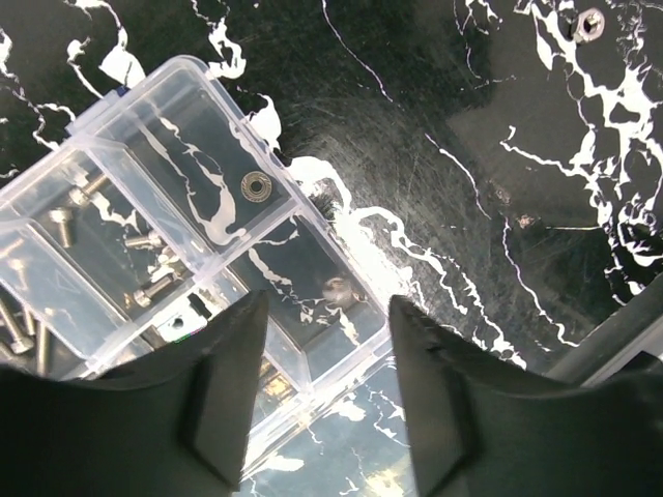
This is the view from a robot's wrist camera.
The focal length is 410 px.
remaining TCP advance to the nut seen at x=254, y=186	2.4 in
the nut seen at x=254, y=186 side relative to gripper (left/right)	Left
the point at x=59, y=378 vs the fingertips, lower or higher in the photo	Lower
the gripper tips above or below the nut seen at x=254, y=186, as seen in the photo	Below
